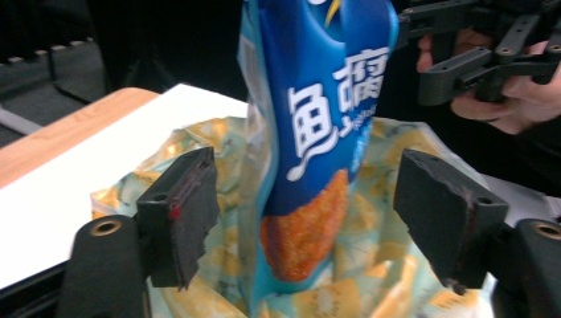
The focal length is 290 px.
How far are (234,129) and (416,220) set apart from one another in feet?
0.697

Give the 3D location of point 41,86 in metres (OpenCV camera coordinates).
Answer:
(-1.293, -0.391, 1.546)

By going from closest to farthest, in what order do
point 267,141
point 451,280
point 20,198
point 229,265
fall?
point 451,280 < point 267,141 < point 229,265 < point 20,198

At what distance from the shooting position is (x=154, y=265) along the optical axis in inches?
2.80

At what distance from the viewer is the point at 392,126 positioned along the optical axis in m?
0.256

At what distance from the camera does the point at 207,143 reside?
258mm

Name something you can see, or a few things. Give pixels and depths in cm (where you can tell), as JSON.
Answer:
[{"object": "lemon cloth", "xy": [199, 142]}, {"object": "blue bag", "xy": [318, 133], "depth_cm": 12.1}]

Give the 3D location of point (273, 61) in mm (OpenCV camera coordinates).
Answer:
(-2, -30, 87)

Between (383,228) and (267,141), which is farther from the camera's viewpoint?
(383,228)

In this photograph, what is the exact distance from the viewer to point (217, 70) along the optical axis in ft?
4.222

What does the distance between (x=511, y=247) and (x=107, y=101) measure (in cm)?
48.4

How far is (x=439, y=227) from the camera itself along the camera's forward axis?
7.7 centimetres

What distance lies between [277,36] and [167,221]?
6.1 cm

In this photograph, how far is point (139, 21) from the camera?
114.0 centimetres

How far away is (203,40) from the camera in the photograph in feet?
3.952

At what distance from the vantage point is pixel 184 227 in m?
0.074

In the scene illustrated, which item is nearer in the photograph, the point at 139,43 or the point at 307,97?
the point at 307,97

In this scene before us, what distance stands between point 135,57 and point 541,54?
4.541ft
